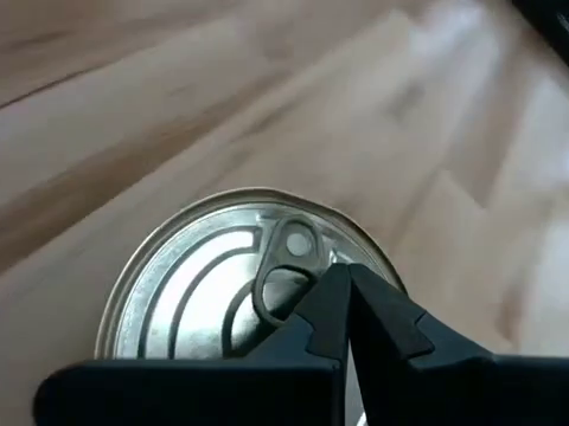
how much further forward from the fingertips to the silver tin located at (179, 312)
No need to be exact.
1 cm.
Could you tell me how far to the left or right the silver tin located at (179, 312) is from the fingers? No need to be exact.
6 cm to the left.
